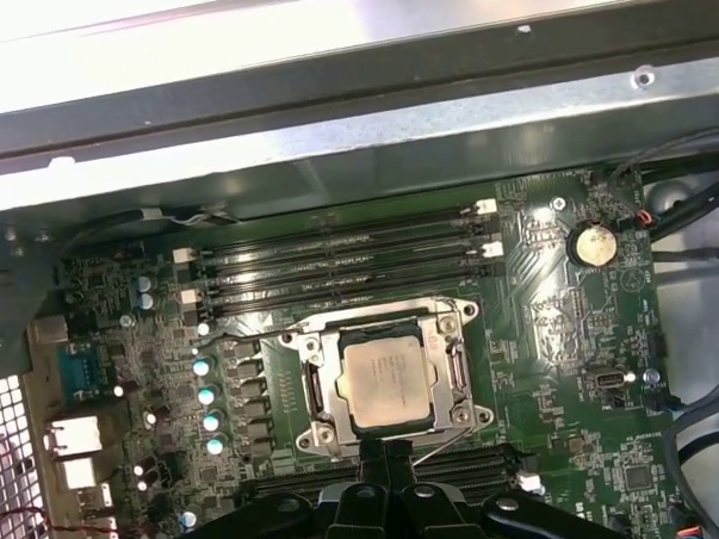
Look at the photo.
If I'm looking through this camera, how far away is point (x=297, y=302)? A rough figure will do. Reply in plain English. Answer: Point (x=297, y=302) has a depth from the camera of 0.24m.
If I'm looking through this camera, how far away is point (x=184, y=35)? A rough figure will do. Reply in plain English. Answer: Point (x=184, y=35) has a depth from the camera of 0.26m.
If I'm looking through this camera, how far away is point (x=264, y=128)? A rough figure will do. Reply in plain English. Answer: Point (x=264, y=128) has a depth from the camera of 0.09m.
